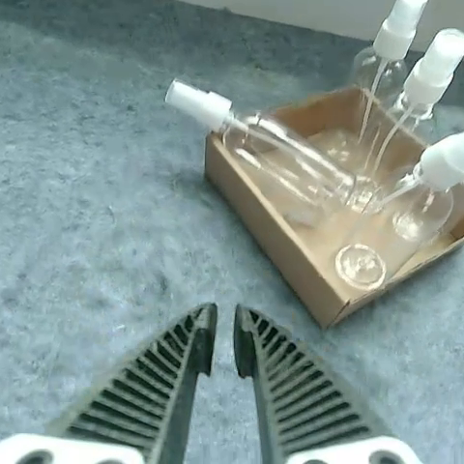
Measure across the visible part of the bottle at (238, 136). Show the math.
Actual size ≈ 15.0 cm
Endpoints: (171, 86), (337, 210)
Size in pixels = sqrt((337 - 171)^2 + (210 - 86)^2) = 207 px
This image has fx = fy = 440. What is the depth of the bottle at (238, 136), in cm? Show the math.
Distance = focal length * actual size / size in pixels = 440 * 15.0 / 207 = 31.9 cm
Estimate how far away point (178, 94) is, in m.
0.289
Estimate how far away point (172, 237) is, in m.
0.296
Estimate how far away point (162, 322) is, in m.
0.262
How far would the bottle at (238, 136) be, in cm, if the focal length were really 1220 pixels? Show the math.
Distance = focal length * actual size / size in pixels = 1220 * 15.0 / 207 = 88.4 cm
